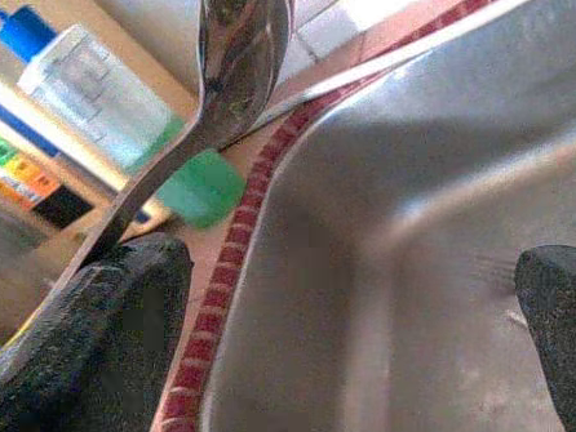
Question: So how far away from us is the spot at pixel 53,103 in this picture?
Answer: Roughly 35.4 cm

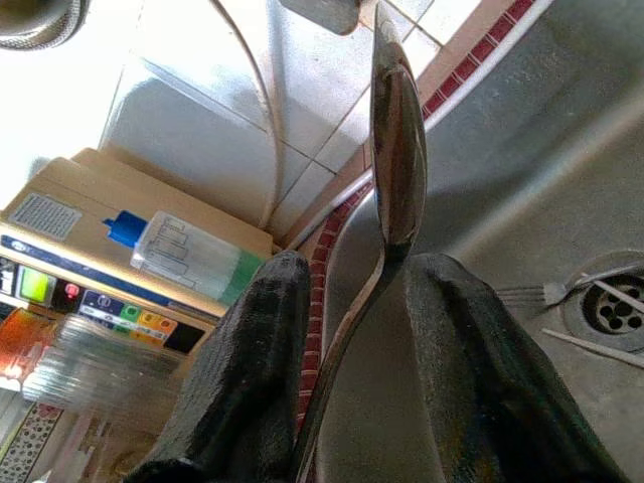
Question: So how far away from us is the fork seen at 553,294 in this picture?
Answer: Roughly 35.3 cm

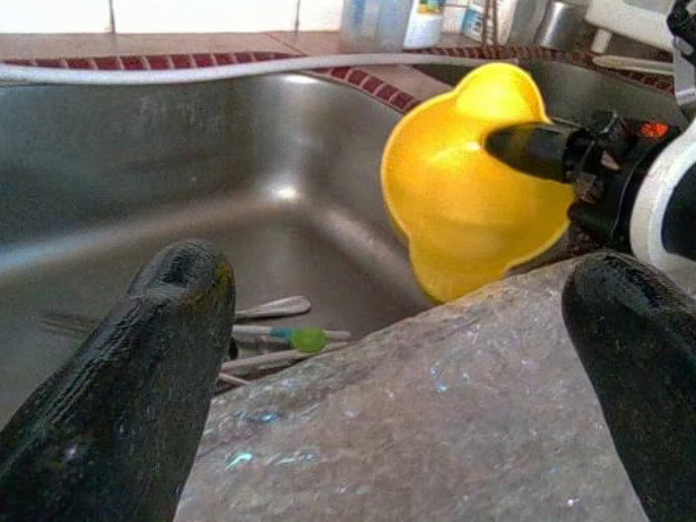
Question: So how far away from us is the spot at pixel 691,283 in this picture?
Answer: Roughly 23.4 cm

